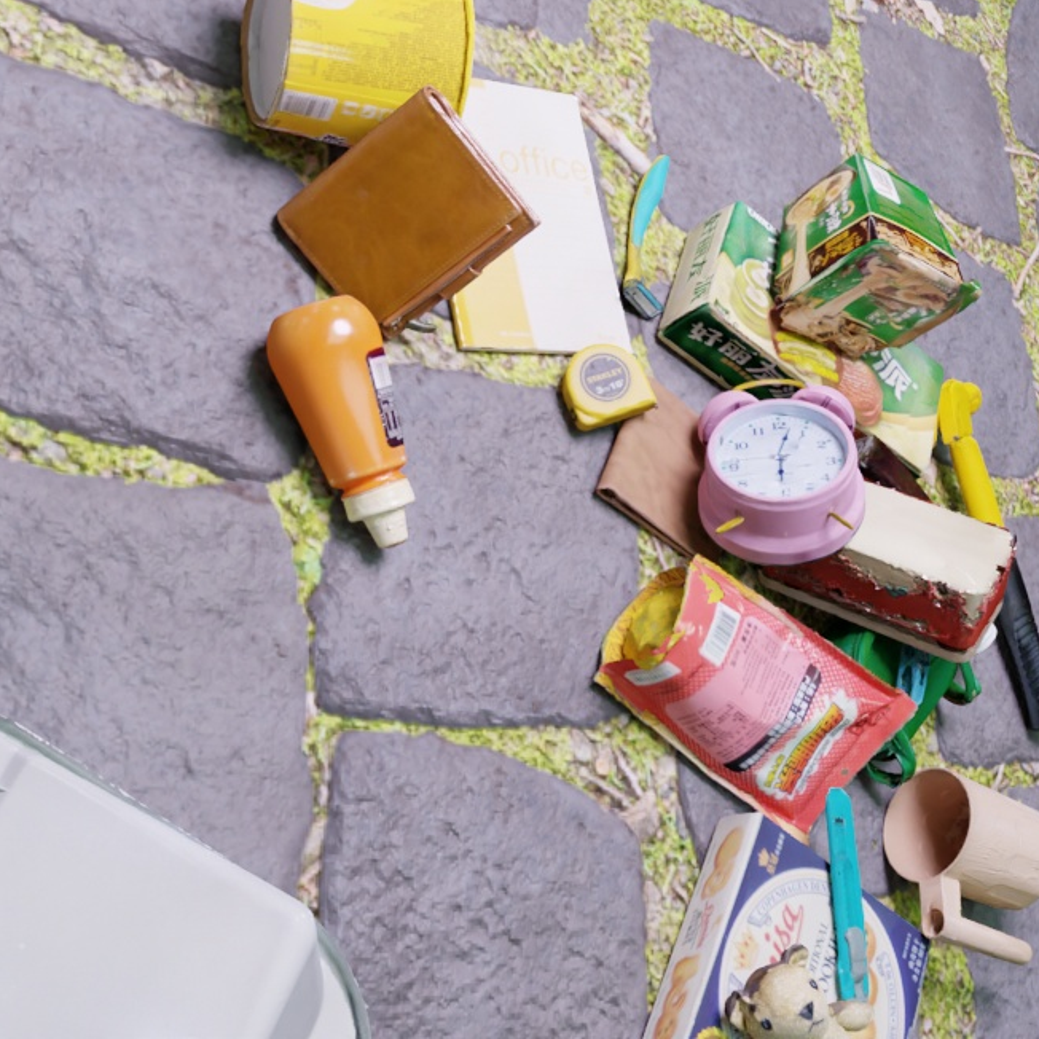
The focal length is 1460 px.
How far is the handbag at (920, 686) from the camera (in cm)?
108.6
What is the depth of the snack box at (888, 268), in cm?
107.8
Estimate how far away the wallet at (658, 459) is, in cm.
104.3
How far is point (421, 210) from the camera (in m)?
0.875
